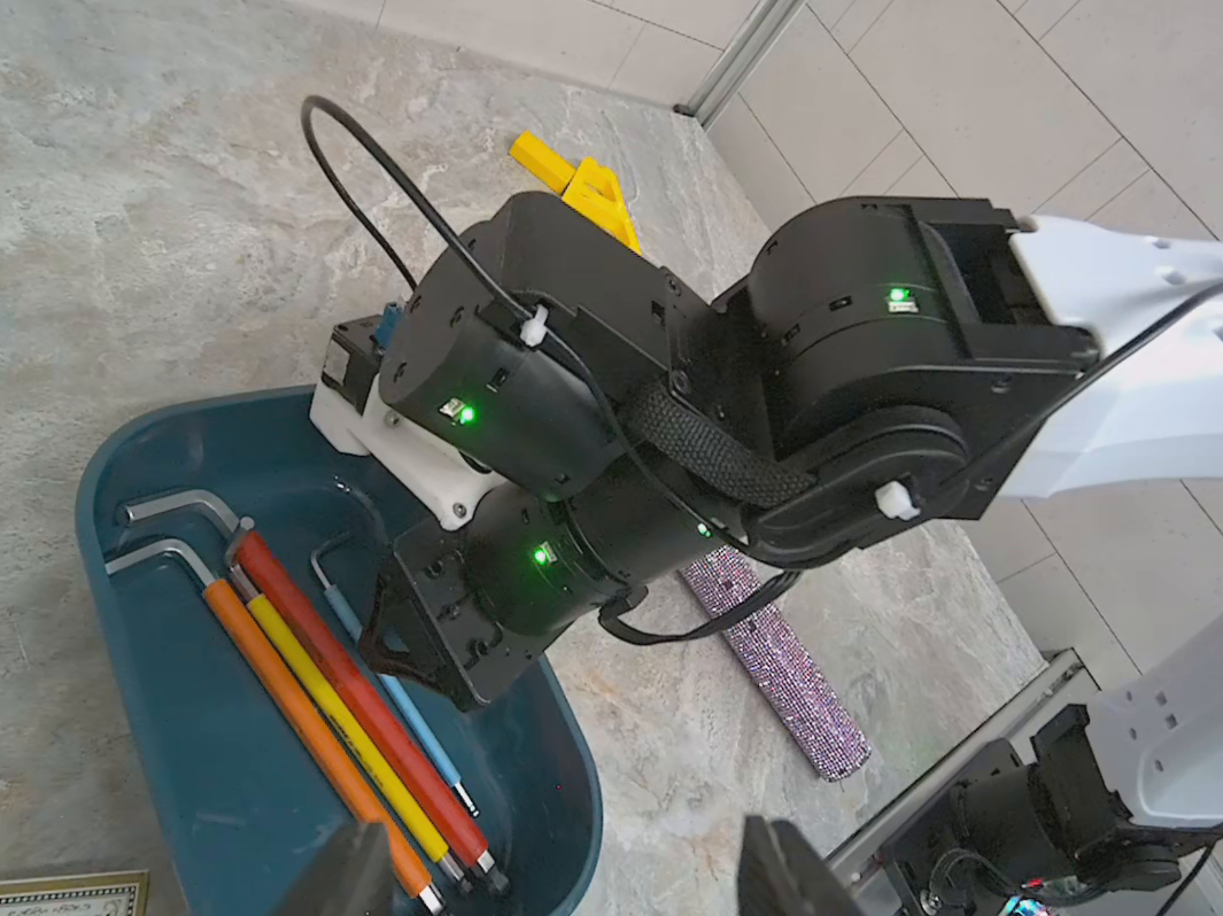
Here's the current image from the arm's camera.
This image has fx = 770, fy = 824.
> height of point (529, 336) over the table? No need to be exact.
228 mm.
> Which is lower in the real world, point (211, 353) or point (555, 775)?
Point (211, 353).
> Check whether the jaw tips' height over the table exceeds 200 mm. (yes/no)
Yes.
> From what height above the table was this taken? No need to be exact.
358 mm.
